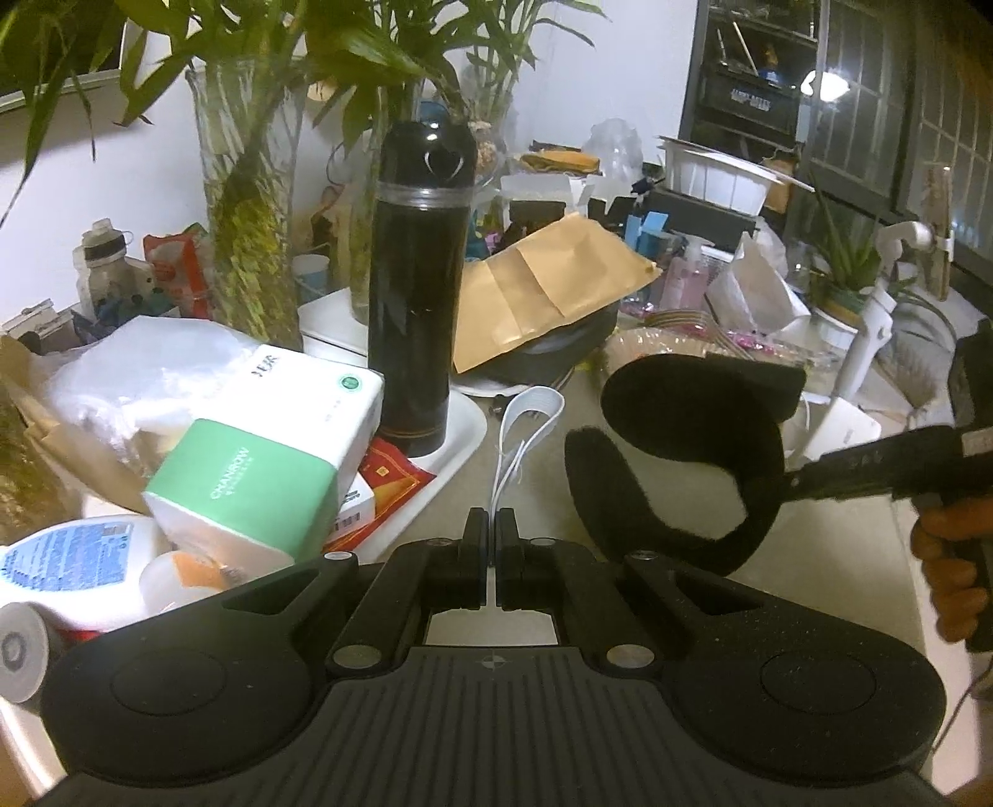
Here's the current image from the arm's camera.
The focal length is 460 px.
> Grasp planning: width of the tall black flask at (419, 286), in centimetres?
~6.2 cm
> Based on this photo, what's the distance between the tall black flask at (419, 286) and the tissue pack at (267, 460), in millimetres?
~151 mm
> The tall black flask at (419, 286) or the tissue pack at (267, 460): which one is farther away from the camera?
The tall black flask
